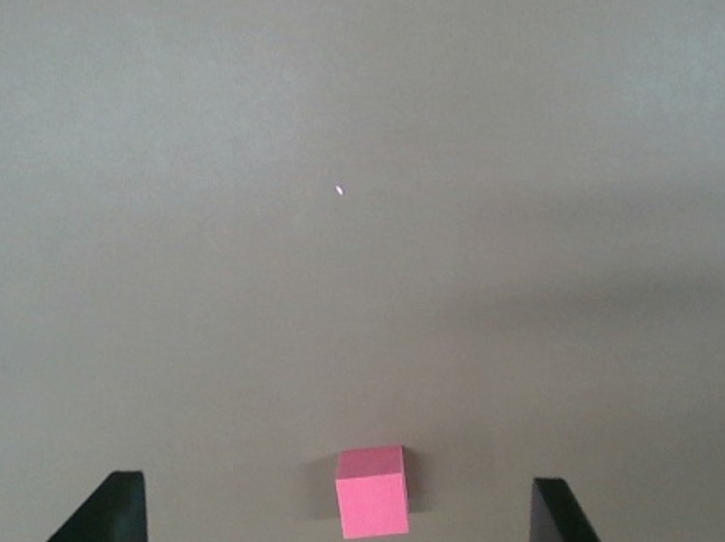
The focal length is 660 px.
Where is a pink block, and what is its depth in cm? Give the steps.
Position in the image: (372, 500)
Opposite edges: (368, 449), (375, 535)
Size in pixels = √((375 − 368)² + (535 − 449)²) = 86 px
Physical size ≈ 7.7 cm
Distance = focal length × physical size / size in pixels = 660 × 7.7 / 86 = 59.1 cm
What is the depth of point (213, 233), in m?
0.605
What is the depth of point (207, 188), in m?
0.598
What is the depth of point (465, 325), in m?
0.620
